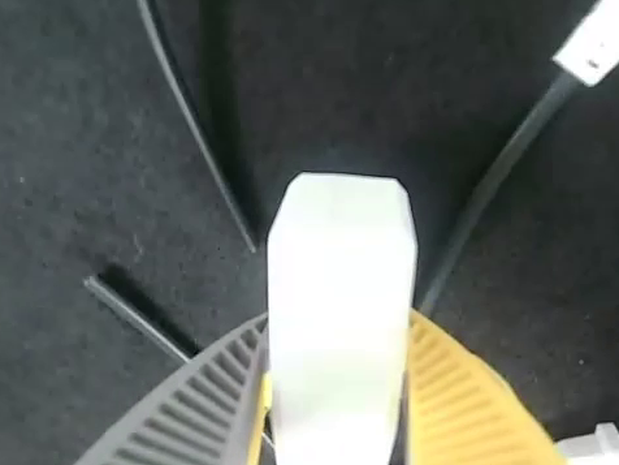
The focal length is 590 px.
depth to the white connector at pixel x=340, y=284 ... 9.7 cm
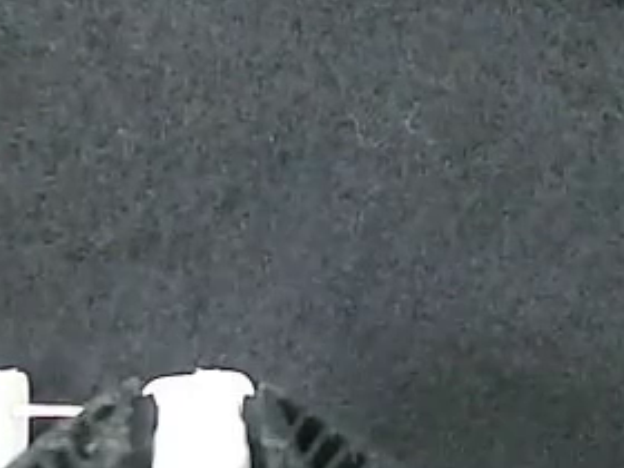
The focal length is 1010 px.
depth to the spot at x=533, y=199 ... 18.5 cm
